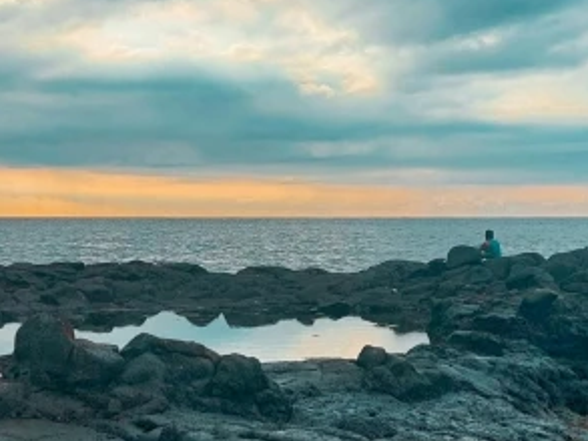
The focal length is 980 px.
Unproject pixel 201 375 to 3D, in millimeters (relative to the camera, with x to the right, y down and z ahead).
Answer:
(-1938, 3357, 21273)

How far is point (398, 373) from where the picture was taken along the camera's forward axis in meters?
23.0

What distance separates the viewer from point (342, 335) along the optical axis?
39.3 meters

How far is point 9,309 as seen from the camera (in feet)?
152

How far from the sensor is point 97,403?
64.9 feet

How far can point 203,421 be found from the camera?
1885 cm

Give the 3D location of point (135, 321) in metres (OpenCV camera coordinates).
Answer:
(-7.06, 4.63, 45.21)

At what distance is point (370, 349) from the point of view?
2435 cm

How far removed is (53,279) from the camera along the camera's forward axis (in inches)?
2127

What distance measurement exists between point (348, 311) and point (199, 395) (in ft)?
89.5

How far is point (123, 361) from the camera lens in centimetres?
2089

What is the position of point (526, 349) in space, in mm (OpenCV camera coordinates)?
(7153, 3976, 29488)

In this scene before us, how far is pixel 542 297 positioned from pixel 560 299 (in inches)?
24.7

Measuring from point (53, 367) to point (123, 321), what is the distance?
25.2 m

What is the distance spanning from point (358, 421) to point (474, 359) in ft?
22.4

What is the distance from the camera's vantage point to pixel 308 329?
136 feet
